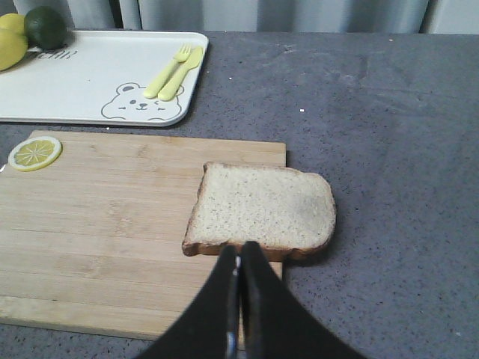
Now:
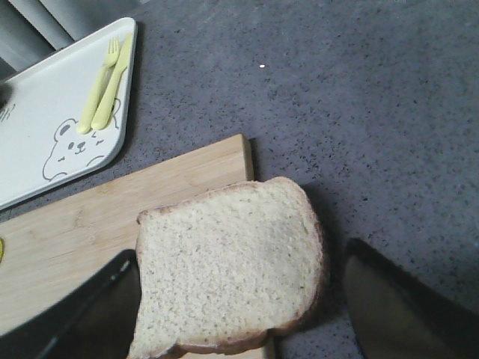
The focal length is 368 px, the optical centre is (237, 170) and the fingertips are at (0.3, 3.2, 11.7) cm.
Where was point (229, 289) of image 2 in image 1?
[270, 222]
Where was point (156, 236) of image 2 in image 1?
[218, 179]
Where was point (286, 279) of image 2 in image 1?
[309, 227]
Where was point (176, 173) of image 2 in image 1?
[231, 150]
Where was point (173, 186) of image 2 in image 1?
[227, 156]
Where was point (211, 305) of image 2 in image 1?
[256, 227]
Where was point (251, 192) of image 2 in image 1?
[293, 175]
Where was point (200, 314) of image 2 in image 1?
[247, 230]
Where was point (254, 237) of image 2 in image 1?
[291, 200]
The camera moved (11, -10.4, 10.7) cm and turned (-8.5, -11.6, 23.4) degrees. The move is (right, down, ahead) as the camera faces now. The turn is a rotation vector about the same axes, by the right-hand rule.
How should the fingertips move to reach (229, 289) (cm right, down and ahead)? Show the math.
Same point in image 1: (270, 222)
Lens distortion: small
Without the rotation = (270, 222) rotated by (8.5, 11.6, -23.4) degrees = (353, 136)
Shift in y = 136 − 289 = -153 px
Pixels from centre = 136 − 170 = -34 px
Depth = (focal length × move down − pixels from centre × move ahead) / shift = (368 × (-10.4) − (-34) × 10.7) / (-153) = (-3827.2 − (-363.8)) / (-153) = -3463.4 / (-153) = 22.6 cm
Right of the camera = (x − centre x) × depth / focal length = (229 − 237) × 22.6 / 368 = -0.5 cm
Down from the camera = (y − centre y) × depth / focal length = (289 − 170) × 22.6 / 368 = 7.3 cm
From the fingertips = (right, down, depth) − fingertips = (-0.5, 7.3, 22.6) − (0.3, 3.2, 11.7) = (-0.8, 4.1, 10.9) cm
Between the fingers? no
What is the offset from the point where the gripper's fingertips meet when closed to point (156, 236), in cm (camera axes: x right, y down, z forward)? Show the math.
Same point in image 1: (218, 179)
Lens distortion: small
Without the rotation = (218, 179) rotated by (8.5, 11.6, -23.4) degrees = (285, 117)
Shift in x = 285 − 156 = 129 px
Pixels from centre = 285 − 237 = 48 px
Depth = (focal length × move right − pixels from centre × move ahead) / shift = (368 × 11 − 48 × 10.7) / 129 = (4048 − 513.6) / 129 = 3534.4 / 129 = 27.4 cm
Right of the camera = (x − centre x) × depth / focal length = (156 − 237) × 27.4 / 368 = -6.0 cm
Down from the camera = (y − centre y) × depth / focal length = (236 − 170) × 27.4 / 368 = 4.9 cm
From the fingertips = (right, down, depth) − fingertips = (-6.0, 4.9, 27.4) − (0.3, 3.2, 11.7) = (-6.3, 1.7, 15.7) cm
Between the fingers? no
